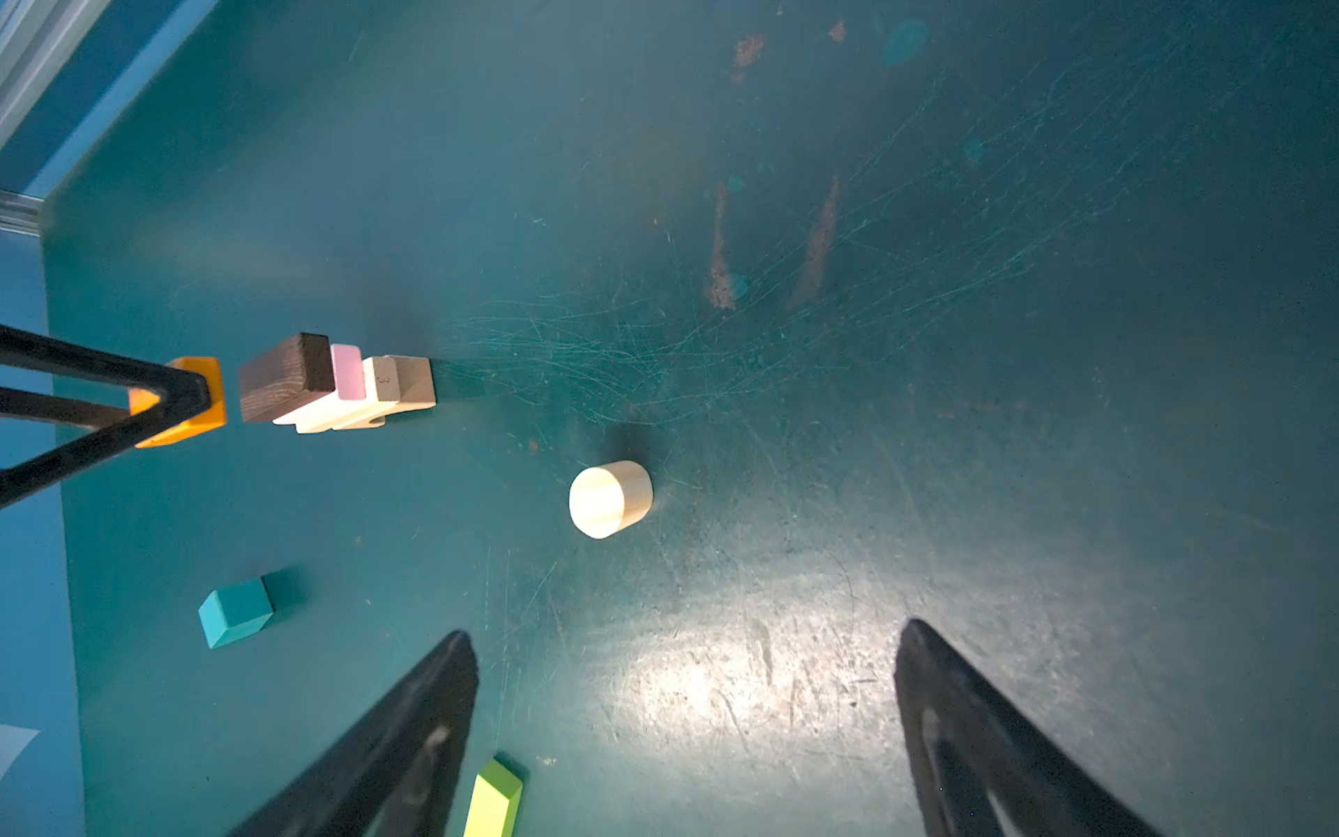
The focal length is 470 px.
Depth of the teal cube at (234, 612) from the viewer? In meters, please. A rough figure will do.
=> I'd estimate 0.35 meters.
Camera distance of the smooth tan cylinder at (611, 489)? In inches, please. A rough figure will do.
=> Estimated at 8 inches.
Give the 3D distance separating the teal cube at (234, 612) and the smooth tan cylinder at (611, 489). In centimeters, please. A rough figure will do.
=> approx 34 centimeters
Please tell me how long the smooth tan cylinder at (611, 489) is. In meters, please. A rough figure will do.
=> It's 0.04 meters long.
